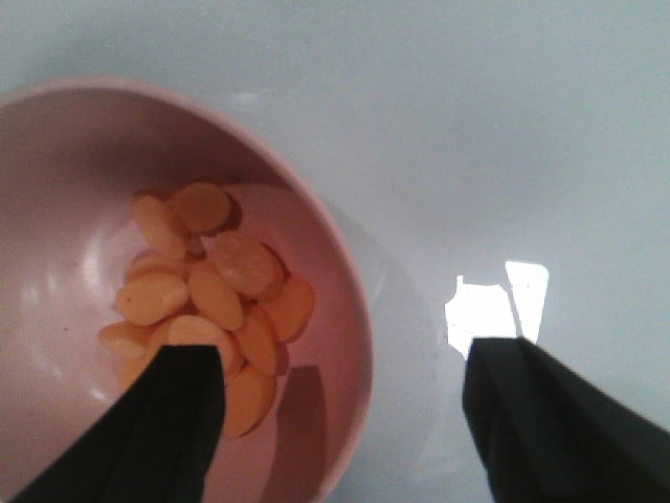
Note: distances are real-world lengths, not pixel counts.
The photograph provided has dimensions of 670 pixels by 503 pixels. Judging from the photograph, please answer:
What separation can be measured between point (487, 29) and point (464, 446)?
0.485 feet

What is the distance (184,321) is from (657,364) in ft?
0.539

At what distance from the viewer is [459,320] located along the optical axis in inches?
7.34

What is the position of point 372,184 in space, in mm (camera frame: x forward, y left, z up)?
(180, -14, 19)

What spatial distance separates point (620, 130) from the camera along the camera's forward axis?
6.59 inches

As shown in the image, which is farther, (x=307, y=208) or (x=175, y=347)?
(x=307, y=208)

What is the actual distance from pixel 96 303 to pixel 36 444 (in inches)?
1.93

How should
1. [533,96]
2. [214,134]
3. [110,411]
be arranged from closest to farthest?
[110,411] → [214,134] → [533,96]

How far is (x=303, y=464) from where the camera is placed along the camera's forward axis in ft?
0.506

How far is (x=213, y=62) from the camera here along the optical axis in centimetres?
17.9

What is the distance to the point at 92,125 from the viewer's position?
0.142 metres

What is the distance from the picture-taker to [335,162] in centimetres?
18.0

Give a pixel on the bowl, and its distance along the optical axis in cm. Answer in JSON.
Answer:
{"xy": [63, 210], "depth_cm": 16.9}

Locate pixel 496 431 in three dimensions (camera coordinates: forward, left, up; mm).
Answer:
(92, -29, -34)

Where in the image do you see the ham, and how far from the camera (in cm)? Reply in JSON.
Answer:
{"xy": [210, 294], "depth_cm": 18.0}

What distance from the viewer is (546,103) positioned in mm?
168

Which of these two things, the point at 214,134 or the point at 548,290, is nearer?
the point at 214,134

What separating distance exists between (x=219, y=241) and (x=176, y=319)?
0.031 m

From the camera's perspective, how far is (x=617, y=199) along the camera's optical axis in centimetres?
17.1
